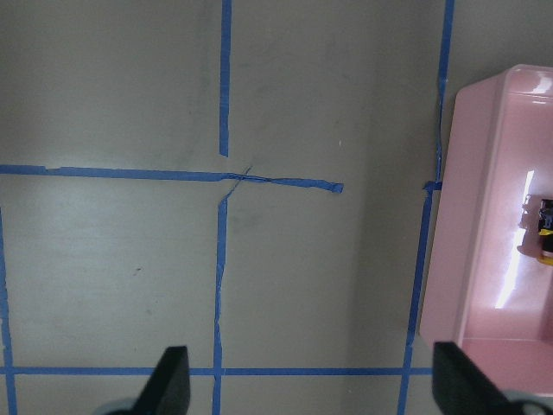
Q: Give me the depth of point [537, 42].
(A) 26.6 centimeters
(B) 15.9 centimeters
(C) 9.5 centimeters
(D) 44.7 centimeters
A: D
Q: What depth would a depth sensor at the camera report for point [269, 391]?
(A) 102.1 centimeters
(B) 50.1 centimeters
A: B
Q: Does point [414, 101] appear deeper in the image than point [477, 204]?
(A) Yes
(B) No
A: A
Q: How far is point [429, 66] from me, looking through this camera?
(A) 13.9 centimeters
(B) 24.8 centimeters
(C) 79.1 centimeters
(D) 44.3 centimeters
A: D
